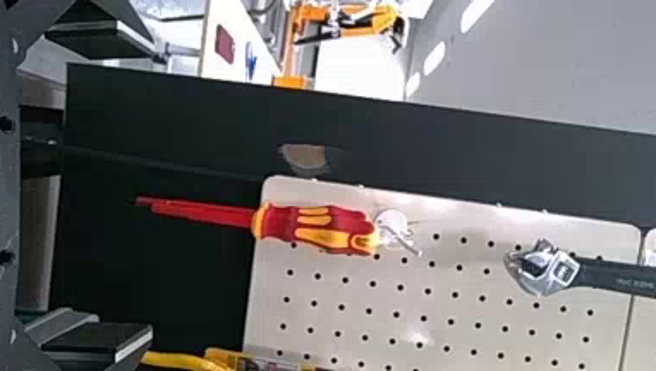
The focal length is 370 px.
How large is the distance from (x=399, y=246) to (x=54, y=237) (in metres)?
0.446

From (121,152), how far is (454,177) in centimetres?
39.3

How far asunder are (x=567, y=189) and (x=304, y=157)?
302 millimetres

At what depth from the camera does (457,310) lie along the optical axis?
1.263ft

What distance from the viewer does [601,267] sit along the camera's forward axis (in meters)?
0.295

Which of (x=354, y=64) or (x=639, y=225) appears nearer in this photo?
(x=639, y=225)

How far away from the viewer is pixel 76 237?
0.445m

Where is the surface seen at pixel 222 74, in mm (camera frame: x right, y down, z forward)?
(-317, -333, 1121)

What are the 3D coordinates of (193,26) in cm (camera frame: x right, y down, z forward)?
(-75.7, -89.4, 209.7)

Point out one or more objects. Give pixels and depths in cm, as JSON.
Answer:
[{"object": "screwdriver", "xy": [315, 229], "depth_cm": 29.0}]

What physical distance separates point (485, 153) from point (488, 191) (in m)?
0.043

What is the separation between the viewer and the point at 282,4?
134.50 inches

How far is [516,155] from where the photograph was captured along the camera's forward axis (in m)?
0.419

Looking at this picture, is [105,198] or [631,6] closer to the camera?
[105,198]

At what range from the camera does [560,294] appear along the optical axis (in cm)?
38.3

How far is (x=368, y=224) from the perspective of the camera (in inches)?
11.63

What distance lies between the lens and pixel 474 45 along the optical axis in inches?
100.50

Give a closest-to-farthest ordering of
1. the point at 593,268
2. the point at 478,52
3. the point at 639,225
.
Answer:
the point at 593,268 < the point at 639,225 < the point at 478,52
